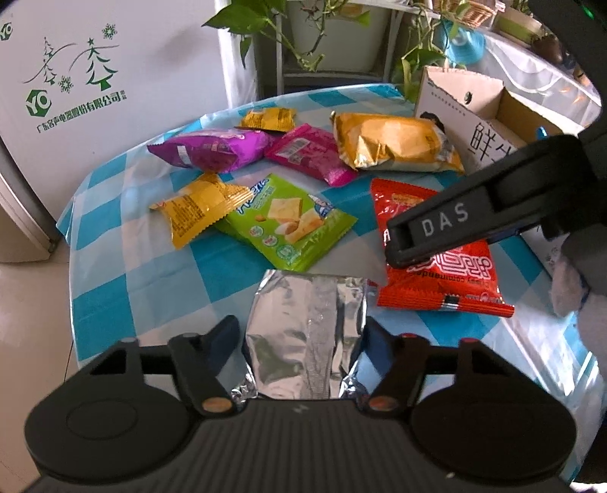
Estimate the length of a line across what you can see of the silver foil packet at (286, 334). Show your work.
Physical size ≈ 5.2 cm
Edges: (246, 331), (360, 342)
Apparent size = √((360 - 246)² + (342 - 331)²) = 115 px
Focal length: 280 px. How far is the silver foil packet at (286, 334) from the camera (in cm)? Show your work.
Depth = focal length × physical size / apparent size = 280 × 5.2 / 115 = 12.7 cm
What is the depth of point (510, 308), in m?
0.137
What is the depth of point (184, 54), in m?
0.271
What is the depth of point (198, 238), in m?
0.201
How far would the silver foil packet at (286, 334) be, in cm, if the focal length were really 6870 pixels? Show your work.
Depth = focal length × physical size / apparent size = 6870 × 5.2 / 115 = 310.6 cm
